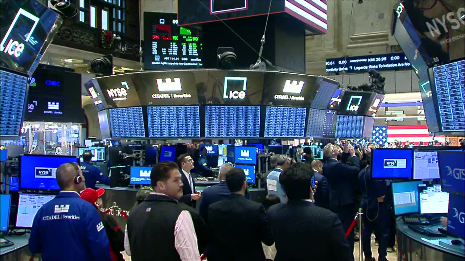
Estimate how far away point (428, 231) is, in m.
4.098
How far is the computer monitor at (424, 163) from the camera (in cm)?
496.5
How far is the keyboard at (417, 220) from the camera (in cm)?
454.7
